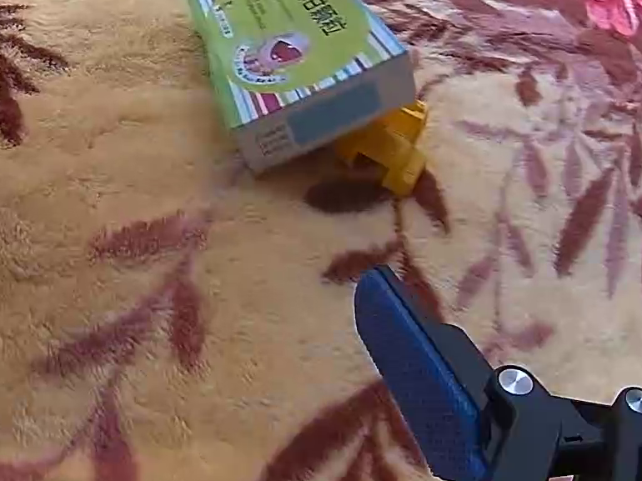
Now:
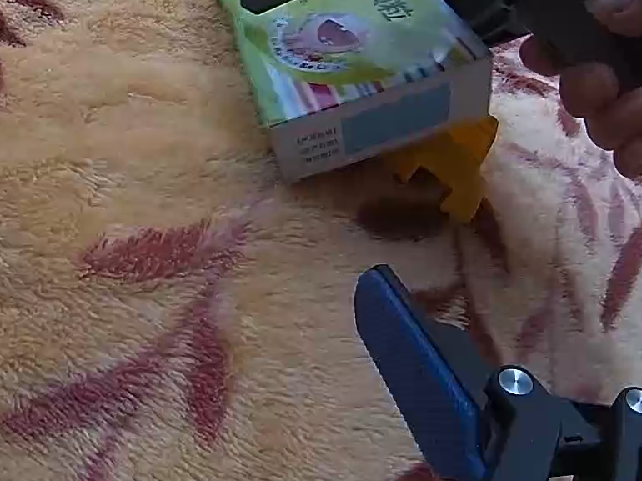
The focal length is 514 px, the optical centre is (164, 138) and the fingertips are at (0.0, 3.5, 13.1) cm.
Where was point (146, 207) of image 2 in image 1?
[135, 205]
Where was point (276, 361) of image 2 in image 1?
[238, 309]
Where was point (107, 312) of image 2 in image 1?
[110, 281]
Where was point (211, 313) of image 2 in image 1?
[187, 277]
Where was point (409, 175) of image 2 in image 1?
[352, 159]
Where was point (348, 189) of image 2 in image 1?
[298, 175]
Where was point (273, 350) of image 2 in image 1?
[236, 301]
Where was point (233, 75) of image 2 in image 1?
[207, 94]
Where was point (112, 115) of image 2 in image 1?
[109, 139]
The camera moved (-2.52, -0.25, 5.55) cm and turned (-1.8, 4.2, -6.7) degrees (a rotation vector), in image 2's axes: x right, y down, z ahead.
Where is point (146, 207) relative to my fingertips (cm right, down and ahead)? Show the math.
In image 1: (135, 205)
Lens distortion: small
With the camera's turn undone = (135, 205) rotated by (1.8, -4.2, 6.7) degrees = (90, 183)
Shift in x = 90 − 146 = -56 px
Pixels from centre = 90 − 164 = -74 px
Depth = (focal length × move right − pixels from centre × move ahead) ÷ shift = (514 × (-2.52) − (-74) × 5.55) ÷ (-56) = (-1295.28 − (-410.7)) ÷ (-56) = -884.58 ÷ (-56) = 15.8 cm
Right of the camera = (x − centre x) × depth ÷ focal length = (146 − 164) × 15.8 ÷ 514 = -0.6 cm
Down from the camera = (y − centre y) × depth ÷ focal length = (207 − 138) × 15.8 ÷ 514 = 2.1 cm
Offset = (right, down, depth) − fingertips = (-0.6, 2.1, 15.8) − (0.0, 3.5, 13.1) = (-0.6, -1.4, 2.7) cm
If I closed now, would that point be between the fingertips? no
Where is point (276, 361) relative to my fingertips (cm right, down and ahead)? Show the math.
In image 1: (238, 309)
Lens distortion: large, but it mostly cancels out here
With the camera's turn undone = (238, 309) rotated by (1.8, -4.2, 6.7) degrees = (180, 295)
Shift in x = 180 − 276 = -96 px
Pixels from centre = 180 − 164 = 16 px
Depth = (focal length × move right − pixels from centre × move ahead) ÷ shift = (514 × (-2.52) − 16 × 5.55) ÷ (-96) = (-1295.28 − 88.8) ÷ (-96) = -1384.08 ÷ (-96) = 14.4 cm
Right of the camera ≈ 3.4 cm
Down from the camera ≈ 6.9 cm
Offset = (right, down, depth) − fingertips = (3.4, 6.9, 14.4) − (0.0, 3.5, 13.1) = (3.4, 3.4, 1.3) cm
If I closed now, would that point be between the fingertips? no
